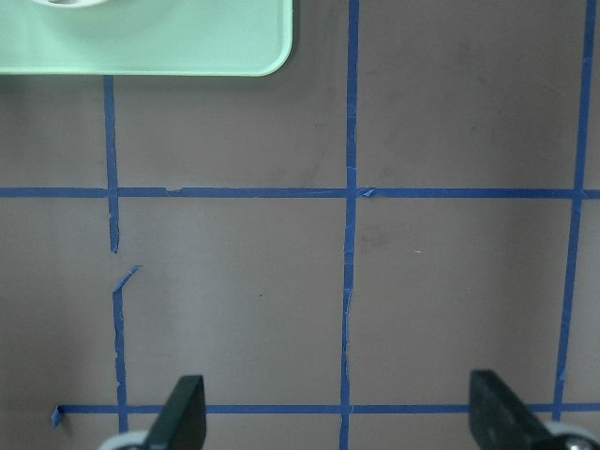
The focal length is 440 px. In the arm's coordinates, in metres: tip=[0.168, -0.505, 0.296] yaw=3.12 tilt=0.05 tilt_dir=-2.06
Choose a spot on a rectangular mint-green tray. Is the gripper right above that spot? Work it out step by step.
Rectangular mint-green tray: at (238, 37)
Going straight down, the gripper lands at: (310, 264)
Offset right in the image ~ -0.065 m
Offset up in the image ~ 0.225 m
Image right, in the arm's axes = (cos(yaw), sin(yaw)) = (cos(3.12), sin(3.12)) = (-1.000, 0.022)
Image up, in the arm's axes = (-sin(yaw), cos(yaw)) = (-0.022, -1.000)
Move = offset right * image right + offset up * image up = -0.065 * (-1.000, 0.022) + 0.225 * (-0.022, -1.000) = (0.060, -0.226) m
New position = tip + move = (0.168, -0.505) + (0.060, -0.226) = (0.228, -0.731) m
Length of the move = sqrt(0.060**2 + (-0.226)**2) = 0.234 m
Lined up (within 0.02 m)? 0.234 >= 0.02, so no
